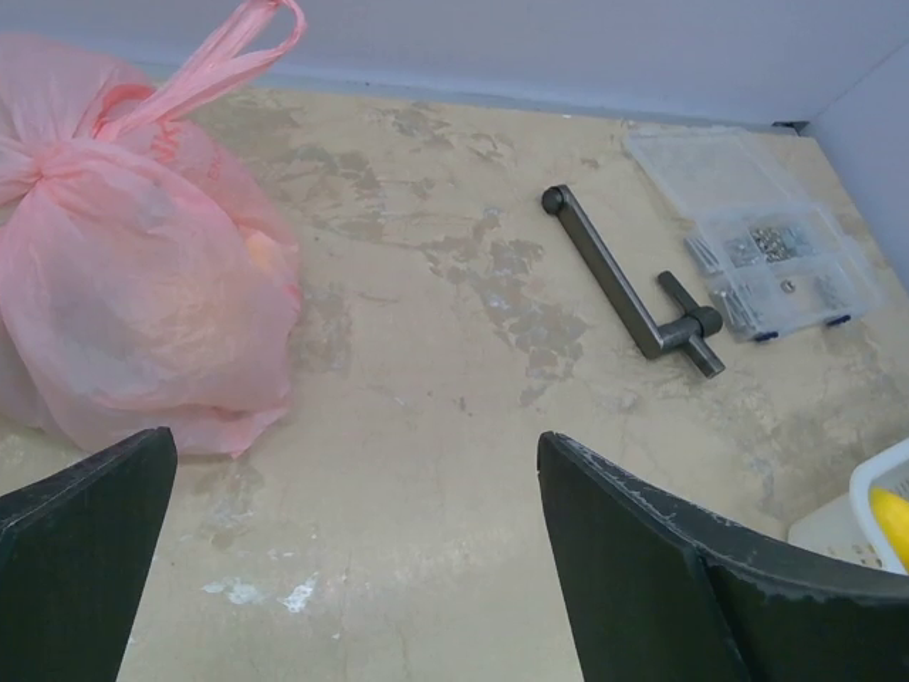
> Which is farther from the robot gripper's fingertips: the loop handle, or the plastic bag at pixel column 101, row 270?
the loop handle
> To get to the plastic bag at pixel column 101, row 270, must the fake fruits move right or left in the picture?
left
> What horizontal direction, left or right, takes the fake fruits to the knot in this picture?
left
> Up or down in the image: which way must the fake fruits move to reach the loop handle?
up
